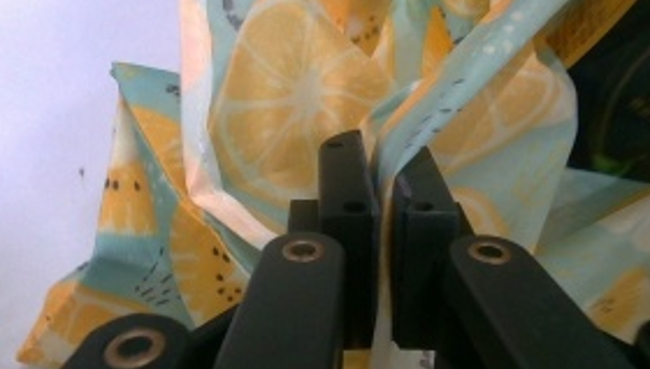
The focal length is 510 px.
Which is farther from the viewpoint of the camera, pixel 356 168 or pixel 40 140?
pixel 40 140

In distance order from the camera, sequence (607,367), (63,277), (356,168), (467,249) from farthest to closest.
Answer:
1. (63,277)
2. (356,168)
3. (467,249)
4. (607,367)

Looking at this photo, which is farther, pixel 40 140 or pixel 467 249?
pixel 40 140

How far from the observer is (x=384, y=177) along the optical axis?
101mm

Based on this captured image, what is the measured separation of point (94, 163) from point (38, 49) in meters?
0.04

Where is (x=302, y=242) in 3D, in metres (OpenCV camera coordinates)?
(-0.003, 0.009, 0.079)

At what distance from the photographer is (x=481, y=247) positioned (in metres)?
0.08

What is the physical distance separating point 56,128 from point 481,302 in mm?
141

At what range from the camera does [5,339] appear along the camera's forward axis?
5.18 inches

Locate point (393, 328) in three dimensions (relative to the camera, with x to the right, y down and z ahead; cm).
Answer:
(1.2, 2.5, 8.8)

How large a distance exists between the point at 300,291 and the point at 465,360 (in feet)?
0.09

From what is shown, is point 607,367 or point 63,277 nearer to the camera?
point 607,367

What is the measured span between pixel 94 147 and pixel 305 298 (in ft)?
0.38

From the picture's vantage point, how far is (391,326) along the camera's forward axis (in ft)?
0.29

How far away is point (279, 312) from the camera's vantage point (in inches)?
2.48

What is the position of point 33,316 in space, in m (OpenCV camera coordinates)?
(-0.078, 0.035, 0.135)

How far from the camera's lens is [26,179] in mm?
148

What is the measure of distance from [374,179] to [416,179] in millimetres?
12

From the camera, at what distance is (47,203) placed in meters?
0.15

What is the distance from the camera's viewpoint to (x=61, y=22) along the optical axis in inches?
6.65

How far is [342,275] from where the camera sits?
0.235 feet

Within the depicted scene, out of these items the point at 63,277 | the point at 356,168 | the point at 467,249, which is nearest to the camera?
the point at 467,249

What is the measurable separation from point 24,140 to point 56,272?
43 millimetres
